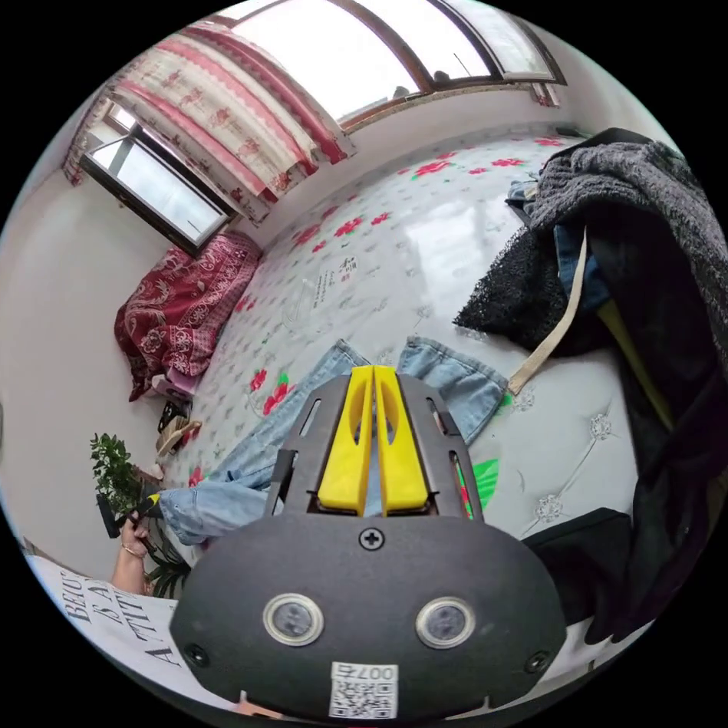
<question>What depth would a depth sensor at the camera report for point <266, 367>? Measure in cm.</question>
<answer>I'd say 58.6cm.</answer>
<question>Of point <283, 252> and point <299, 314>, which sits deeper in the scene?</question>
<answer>Probably point <283, 252>.</answer>
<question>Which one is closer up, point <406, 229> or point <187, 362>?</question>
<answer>Point <406, 229> is the nearer one.</answer>
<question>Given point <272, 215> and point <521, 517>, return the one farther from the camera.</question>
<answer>Point <272, 215> lies farther out.</answer>
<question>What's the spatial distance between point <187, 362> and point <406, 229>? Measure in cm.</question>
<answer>I get 112.4cm.</answer>
